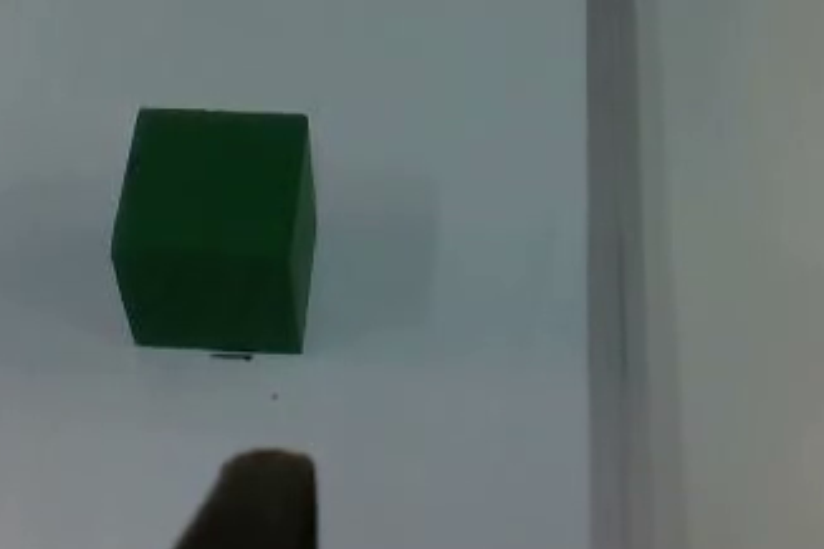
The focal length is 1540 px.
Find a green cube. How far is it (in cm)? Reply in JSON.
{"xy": [213, 226], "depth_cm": 39.9}
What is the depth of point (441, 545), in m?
0.393
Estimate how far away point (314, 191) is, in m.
0.436
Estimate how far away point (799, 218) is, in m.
0.462
